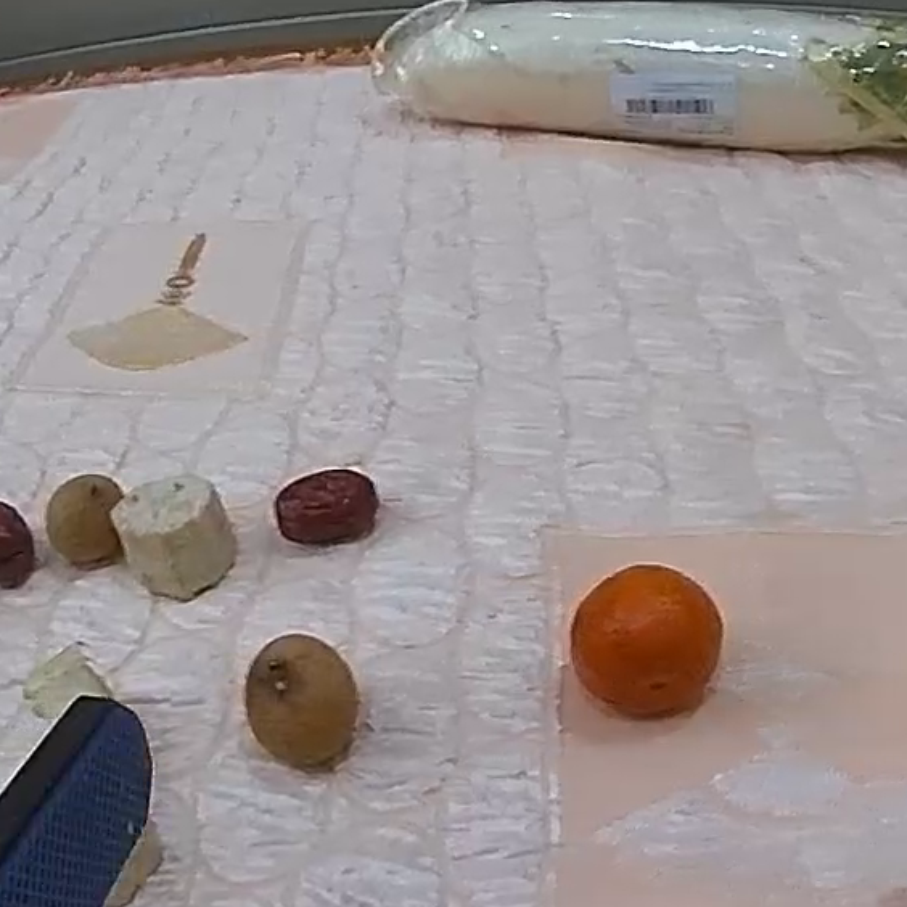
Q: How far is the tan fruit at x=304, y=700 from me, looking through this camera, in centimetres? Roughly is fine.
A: 20 cm
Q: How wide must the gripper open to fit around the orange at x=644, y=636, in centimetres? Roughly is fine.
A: 3 cm
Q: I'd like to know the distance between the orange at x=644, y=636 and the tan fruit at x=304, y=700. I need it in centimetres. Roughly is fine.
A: 7 cm
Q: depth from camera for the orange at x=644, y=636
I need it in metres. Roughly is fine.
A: 0.21 m
